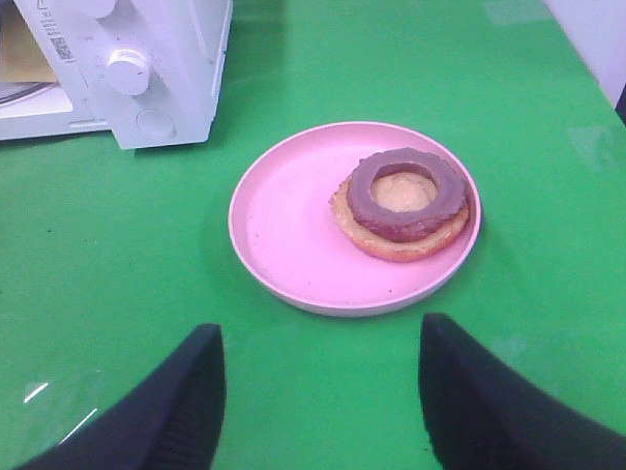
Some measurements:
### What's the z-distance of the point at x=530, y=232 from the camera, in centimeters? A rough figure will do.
About 45 centimeters

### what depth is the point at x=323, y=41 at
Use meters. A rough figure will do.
About 0.65 meters

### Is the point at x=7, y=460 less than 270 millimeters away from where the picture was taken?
No

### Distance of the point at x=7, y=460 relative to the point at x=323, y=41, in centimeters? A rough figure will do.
About 54 centimeters

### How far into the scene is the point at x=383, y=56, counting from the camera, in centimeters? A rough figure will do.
About 62 centimeters

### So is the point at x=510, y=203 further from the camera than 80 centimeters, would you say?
No

